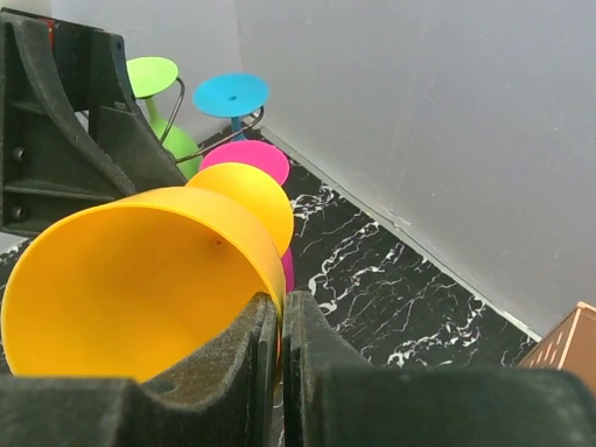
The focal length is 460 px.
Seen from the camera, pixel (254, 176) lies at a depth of 28.7 centimetres.
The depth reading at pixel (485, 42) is 53.5 centimetres.
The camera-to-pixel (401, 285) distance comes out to 71.4 centimetres.
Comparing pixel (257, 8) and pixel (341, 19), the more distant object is pixel (257, 8).
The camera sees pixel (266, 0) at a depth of 77.5 centimetres.
